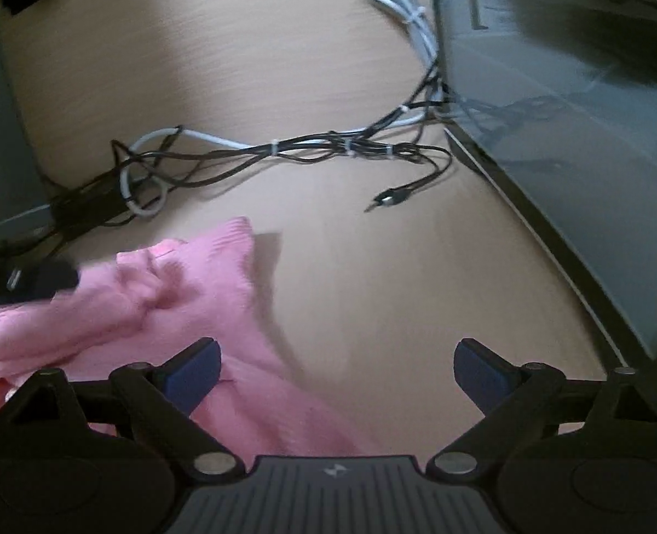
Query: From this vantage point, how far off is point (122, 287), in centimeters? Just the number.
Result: 26.3
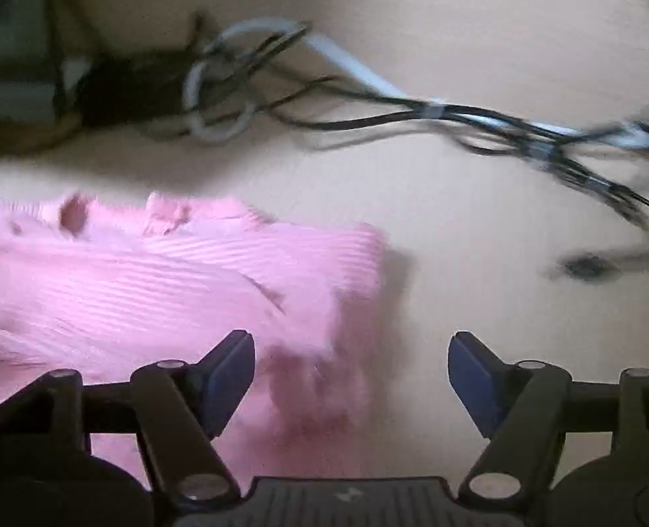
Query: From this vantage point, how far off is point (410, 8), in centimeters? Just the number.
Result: 32.0
